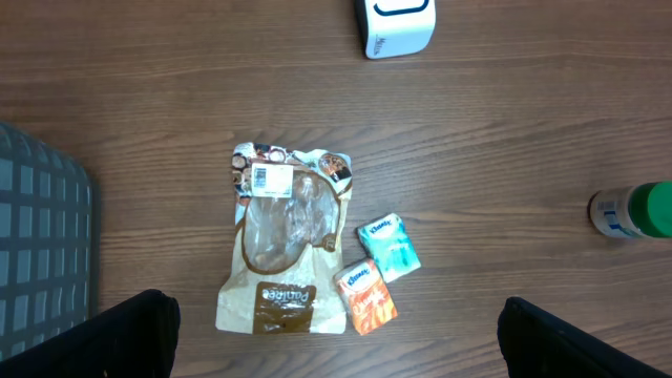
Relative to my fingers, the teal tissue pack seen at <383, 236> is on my right.
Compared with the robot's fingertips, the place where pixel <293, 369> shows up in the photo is lower.
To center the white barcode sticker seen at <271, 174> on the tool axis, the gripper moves 0.080m left and 0.092m down.
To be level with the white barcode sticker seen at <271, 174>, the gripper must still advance 0.305m.
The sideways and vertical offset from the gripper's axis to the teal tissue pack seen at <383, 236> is 0.055m right and 0.160m down.
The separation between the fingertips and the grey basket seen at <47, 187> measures 0.344m.
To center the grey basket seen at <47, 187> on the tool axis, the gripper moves 0.266m left and 0.062m down.
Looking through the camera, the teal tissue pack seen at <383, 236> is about 0.413m away.
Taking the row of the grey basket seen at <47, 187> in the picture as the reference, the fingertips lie below it.
